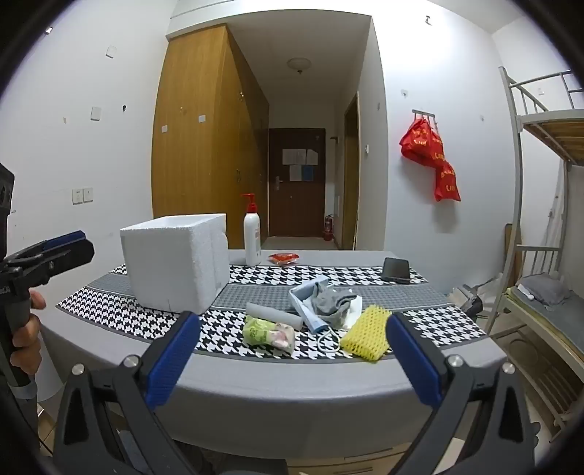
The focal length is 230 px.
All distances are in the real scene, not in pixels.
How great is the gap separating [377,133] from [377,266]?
136.8 centimetres

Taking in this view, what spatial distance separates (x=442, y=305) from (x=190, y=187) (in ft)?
5.712

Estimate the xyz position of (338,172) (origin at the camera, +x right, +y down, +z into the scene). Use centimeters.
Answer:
(74.7, -124.6, 345.6)

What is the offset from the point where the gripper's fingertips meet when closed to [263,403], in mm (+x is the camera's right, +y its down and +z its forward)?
(-34, 141, 81)

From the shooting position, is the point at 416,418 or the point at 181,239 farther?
the point at 181,239

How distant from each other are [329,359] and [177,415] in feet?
0.774

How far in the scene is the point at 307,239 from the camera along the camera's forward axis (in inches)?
158.37

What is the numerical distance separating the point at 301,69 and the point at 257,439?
10.712 ft

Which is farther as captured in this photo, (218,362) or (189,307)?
(189,307)

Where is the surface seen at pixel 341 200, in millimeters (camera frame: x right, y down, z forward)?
(721, -699, 3164)

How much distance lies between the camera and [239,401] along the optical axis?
0.694ft

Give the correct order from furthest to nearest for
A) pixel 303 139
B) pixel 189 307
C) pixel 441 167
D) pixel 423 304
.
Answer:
pixel 303 139 → pixel 441 167 → pixel 423 304 → pixel 189 307

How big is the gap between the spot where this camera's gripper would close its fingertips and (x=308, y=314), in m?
0.228

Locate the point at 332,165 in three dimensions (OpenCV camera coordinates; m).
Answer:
(0.737, -1.523, 3.854)

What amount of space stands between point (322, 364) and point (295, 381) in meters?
0.046

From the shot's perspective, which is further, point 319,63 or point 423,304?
point 319,63

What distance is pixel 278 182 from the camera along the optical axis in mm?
3991

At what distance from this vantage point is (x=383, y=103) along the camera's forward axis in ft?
4.229

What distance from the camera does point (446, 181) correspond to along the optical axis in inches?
49.55

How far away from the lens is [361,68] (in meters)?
1.626

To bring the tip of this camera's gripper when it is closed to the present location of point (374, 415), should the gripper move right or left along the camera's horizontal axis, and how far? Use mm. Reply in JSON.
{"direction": "right", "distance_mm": 101}

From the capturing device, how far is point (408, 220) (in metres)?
1.443

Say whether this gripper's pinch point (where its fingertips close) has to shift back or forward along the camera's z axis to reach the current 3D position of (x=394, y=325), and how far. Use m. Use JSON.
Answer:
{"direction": "back", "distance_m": 0.032}

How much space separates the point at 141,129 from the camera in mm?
1287

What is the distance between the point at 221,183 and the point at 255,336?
5.662 ft

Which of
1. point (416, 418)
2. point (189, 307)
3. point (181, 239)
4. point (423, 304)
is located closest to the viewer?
point (416, 418)

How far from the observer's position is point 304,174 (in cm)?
393.0
